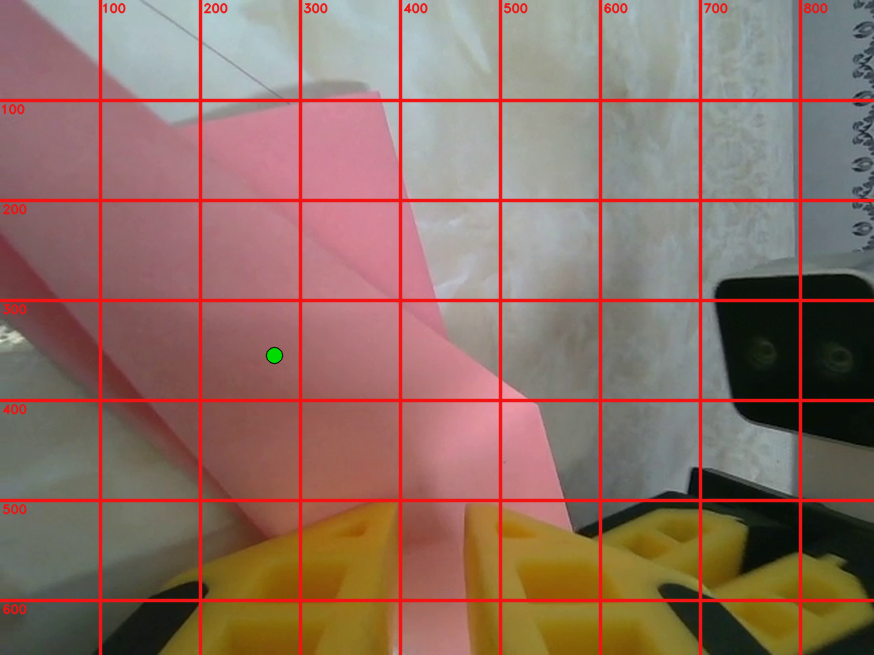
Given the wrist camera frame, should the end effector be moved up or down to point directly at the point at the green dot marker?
up

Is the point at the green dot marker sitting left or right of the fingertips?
left

